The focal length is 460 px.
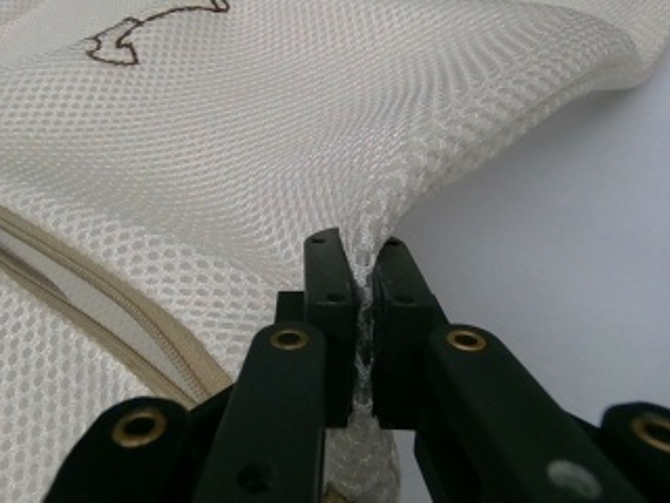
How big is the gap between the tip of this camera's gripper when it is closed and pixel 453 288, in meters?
0.07

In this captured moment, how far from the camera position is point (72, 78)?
207 millimetres

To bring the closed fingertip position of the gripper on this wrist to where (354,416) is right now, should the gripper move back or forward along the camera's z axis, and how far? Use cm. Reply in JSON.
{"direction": "back", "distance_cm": 2.6}

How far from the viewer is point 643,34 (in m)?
0.21

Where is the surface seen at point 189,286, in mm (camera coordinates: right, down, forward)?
(-41, 10, 125)

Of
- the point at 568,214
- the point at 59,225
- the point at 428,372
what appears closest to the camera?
the point at 428,372

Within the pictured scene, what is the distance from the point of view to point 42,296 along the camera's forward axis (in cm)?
15.5

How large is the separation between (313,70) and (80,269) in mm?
132

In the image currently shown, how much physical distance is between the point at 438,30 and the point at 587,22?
5.5 cm

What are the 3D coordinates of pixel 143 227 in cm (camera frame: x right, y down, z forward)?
(-6.4, -0.8, 14.7)

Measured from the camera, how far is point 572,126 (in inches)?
8.08

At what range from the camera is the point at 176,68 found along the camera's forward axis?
21.8 cm

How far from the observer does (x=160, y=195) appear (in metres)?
0.18

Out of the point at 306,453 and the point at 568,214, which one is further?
the point at 568,214

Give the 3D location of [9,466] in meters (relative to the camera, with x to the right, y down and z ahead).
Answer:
(-0.089, 0.059, 0.119)

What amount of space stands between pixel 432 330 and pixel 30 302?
14.7 cm

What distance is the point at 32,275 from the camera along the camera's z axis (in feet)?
0.53

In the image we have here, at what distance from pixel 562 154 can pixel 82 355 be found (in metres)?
0.20

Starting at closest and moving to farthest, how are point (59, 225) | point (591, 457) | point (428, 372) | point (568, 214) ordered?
1. point (591, 457)
2. point (428, 372)
3. point (59, 225)
4. point (568, 214)

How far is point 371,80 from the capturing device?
0.20 meters

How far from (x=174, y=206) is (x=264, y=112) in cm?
6.0

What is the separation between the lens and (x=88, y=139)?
199 mm

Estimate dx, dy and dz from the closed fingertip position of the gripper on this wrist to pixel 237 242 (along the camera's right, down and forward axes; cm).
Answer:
(-3.8, -1.2, 5.0)

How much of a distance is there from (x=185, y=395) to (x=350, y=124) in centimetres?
12.1

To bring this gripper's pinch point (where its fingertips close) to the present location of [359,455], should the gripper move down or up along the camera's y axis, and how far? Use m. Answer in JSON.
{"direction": "down", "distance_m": 0.029}

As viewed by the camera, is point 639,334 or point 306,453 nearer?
point 306,453

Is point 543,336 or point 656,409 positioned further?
point 543,336
